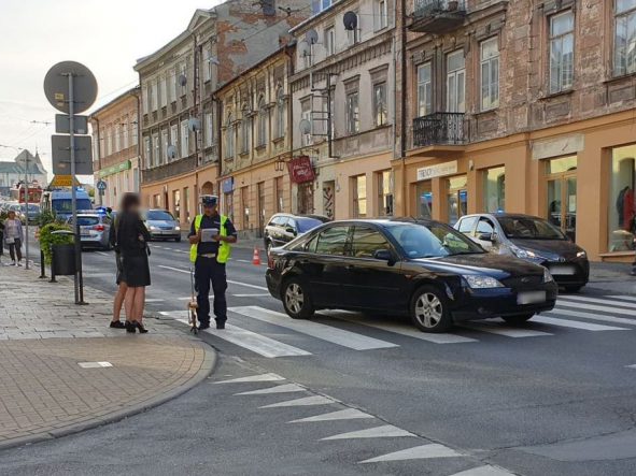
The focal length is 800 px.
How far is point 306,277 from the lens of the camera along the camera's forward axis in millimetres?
11397

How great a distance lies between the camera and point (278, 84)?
40419 mm

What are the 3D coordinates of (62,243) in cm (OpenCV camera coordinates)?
(-492, 10, 1547)

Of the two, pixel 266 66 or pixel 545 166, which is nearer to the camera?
pixel 545 166

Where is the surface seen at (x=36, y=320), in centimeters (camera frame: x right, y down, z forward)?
(-388, 114, 1102)

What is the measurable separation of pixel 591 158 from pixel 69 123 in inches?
561

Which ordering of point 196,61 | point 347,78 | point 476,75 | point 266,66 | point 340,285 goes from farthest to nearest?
1. point 196,61
2. point 266,66
3. point 347,78
4. point 476,75
5. point 340,285

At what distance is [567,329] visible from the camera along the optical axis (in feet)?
33.1

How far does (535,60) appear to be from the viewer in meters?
23.2

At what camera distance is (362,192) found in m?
33.2

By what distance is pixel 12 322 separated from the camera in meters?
10.8

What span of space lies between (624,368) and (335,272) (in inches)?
172

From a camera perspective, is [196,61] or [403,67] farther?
[196,61]

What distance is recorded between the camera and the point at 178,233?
39620 mm

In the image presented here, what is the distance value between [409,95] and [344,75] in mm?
5187

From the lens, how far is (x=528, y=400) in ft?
20.9

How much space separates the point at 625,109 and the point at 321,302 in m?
12.3

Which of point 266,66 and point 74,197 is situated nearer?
point 74,197

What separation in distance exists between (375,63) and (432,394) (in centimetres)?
2632

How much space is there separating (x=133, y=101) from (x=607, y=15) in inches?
1949

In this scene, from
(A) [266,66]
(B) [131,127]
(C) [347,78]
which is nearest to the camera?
(C) [347,78]

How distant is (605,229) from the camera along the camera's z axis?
69.0 ft

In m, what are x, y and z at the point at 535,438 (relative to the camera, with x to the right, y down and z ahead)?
(1.43, 1.32, 5.29)
